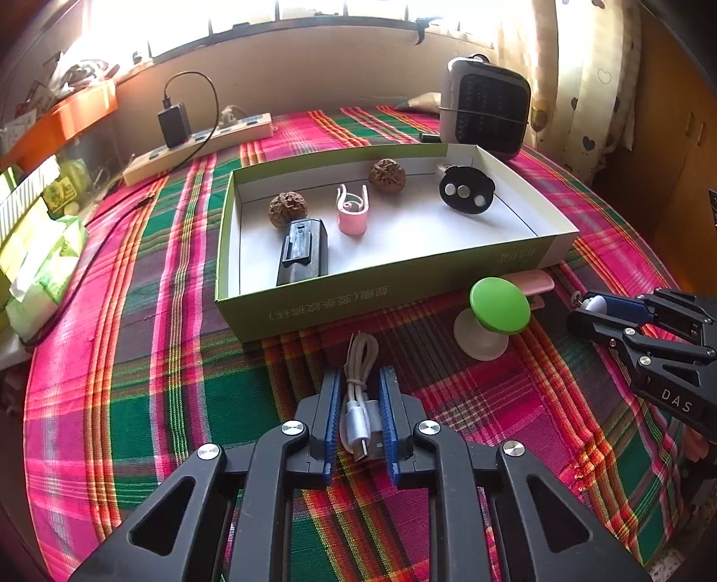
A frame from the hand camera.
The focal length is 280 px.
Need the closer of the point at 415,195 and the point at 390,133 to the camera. The point at 415,195, I think.
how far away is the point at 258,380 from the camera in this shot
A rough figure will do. Maybe 13 centimeters.
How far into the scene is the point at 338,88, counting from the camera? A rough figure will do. Somewhere near 46 centimeters.
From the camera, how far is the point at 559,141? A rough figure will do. Roughly 59 centimeters from the viewpoint.
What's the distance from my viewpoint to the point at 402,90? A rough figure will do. 49 centimeters from the camera.
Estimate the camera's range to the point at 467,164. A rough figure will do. Its depth is about 25 centimeters.
